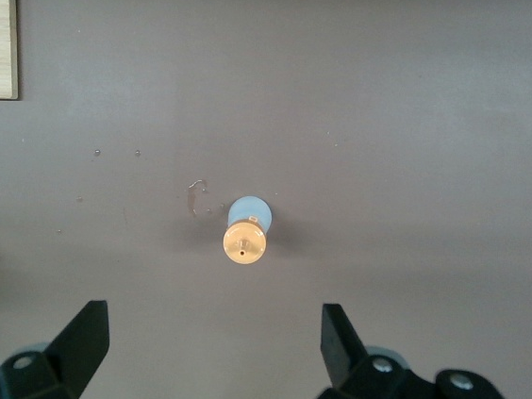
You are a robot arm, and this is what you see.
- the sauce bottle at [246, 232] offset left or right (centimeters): 1.9 to the right
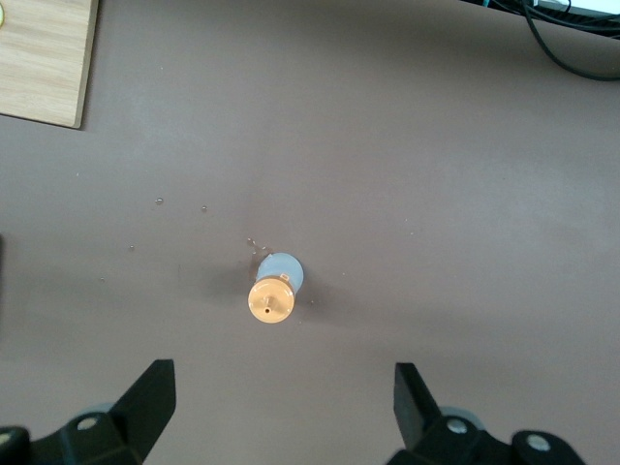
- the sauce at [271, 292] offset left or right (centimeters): 3.4 to the left
